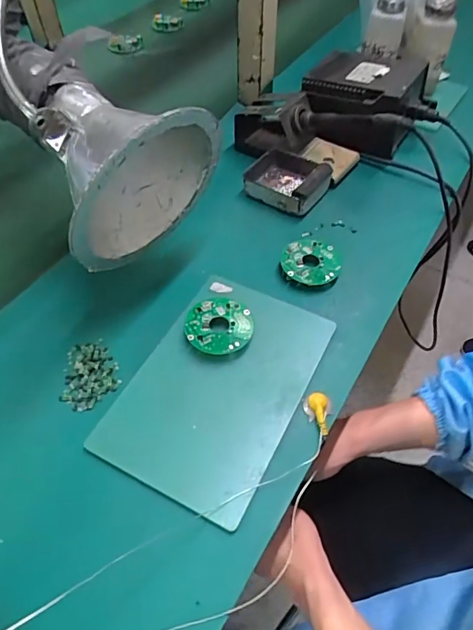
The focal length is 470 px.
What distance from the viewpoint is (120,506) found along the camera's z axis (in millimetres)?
364

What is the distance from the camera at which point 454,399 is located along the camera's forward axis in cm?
46.1

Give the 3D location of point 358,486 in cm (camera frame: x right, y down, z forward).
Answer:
(14.8, 20.9, 56.7)

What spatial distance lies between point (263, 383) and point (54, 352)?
206 mm

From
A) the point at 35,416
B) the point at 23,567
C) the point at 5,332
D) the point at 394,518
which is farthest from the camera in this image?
the point at 394,518

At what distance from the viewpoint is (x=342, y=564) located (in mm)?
499

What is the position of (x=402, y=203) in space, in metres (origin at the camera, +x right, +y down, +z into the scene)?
(0.208, -0.140, 0.581)

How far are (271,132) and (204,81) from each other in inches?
6.05

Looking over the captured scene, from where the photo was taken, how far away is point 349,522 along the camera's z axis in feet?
1.75

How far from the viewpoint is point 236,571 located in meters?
0.34

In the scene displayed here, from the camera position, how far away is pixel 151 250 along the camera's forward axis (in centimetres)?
49.7

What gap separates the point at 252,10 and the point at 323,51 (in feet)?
0.95

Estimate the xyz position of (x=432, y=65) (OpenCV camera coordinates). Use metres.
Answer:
(0.276, -0.351, 0.656)

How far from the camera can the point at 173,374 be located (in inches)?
16.95

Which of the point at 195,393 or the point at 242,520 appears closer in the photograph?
the point at 242,520

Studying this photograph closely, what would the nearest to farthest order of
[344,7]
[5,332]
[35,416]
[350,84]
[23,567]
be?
[23,567], [35,416], [5,332], [350,84], [344,7]

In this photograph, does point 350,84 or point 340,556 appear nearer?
point 340,556

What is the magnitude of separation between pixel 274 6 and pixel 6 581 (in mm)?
684

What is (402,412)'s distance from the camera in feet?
1.60

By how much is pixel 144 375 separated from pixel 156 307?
0.275 feet

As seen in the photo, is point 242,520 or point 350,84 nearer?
point 242,520

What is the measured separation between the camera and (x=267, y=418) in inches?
16.02

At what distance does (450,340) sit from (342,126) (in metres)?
0.98
